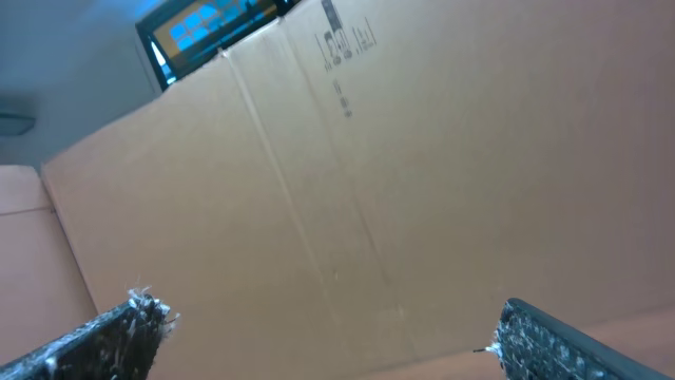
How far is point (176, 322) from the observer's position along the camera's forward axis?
85.6 cm

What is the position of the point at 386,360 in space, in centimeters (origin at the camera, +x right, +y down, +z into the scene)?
(10.6, 35.3, 69.7)

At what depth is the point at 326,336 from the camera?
733 millimetres

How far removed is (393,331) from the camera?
0.686 m

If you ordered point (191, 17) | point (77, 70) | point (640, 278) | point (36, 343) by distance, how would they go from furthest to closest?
point (77, 70) → point (191, 17) → point (36, 343) → point (640, 278)

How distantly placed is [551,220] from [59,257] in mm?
1177

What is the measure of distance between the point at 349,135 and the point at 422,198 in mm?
184

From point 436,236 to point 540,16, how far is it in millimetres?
407

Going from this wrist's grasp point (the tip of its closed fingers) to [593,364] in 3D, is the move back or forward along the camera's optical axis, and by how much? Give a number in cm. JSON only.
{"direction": "back", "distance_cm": 3.2}

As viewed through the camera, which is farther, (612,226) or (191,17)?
(191,17)

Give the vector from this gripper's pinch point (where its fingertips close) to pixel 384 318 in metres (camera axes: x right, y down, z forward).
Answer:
(0.100, 0.228, 0.594)

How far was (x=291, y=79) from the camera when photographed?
68.9cm

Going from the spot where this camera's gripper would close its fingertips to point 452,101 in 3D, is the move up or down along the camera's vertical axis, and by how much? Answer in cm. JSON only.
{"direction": "up", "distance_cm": 18.7}

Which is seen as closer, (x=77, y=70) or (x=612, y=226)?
(x=612, y=226)

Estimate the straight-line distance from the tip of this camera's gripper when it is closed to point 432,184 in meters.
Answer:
0.567

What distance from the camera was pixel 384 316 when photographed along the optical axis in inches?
27.12

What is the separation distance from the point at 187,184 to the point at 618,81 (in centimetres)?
84.5

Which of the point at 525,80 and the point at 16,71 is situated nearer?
the point at 525,80

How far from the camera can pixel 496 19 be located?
56.7cm

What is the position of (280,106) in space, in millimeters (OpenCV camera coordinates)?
(-112, -168, 702)

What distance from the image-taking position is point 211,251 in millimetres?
799

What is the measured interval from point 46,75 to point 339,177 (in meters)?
2.384

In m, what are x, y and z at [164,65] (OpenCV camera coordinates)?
(-0.895, -0.640, 1.779)

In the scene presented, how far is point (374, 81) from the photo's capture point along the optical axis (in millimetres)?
640

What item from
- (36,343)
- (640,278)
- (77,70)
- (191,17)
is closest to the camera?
(640,278)

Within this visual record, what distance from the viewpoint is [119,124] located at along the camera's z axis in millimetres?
831

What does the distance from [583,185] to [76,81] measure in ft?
8.365
